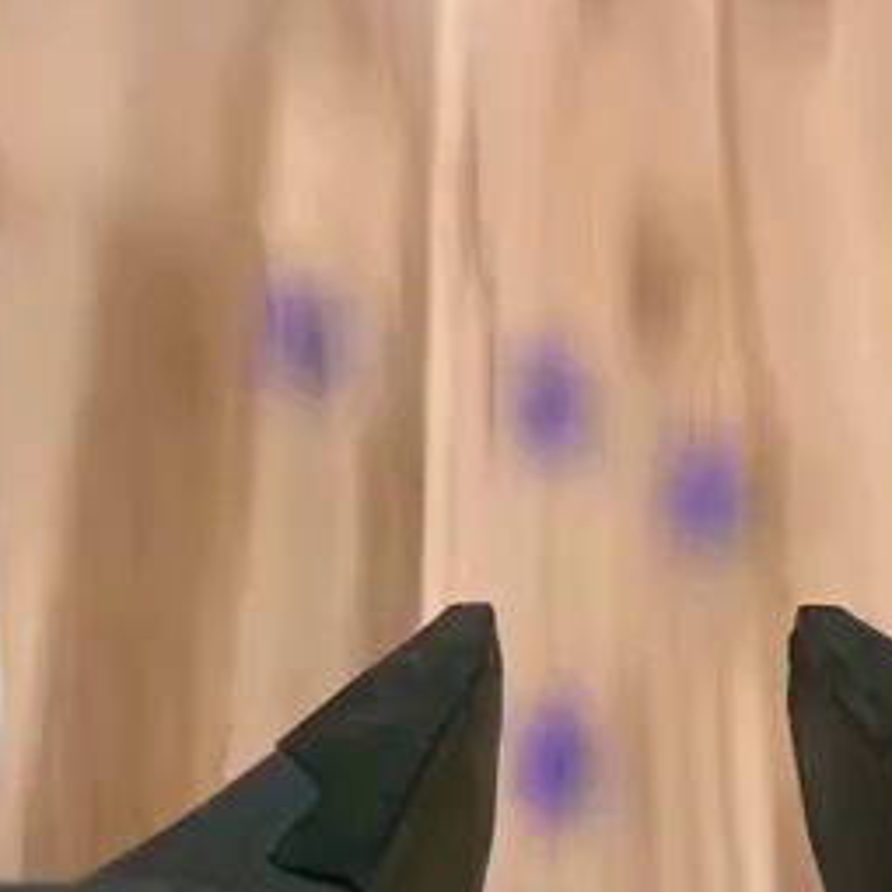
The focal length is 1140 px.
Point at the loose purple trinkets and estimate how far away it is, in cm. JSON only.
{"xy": [554, 757], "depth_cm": 27.8}
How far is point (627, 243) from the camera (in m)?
0.334
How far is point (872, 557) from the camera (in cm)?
31.4
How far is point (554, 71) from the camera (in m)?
0.350
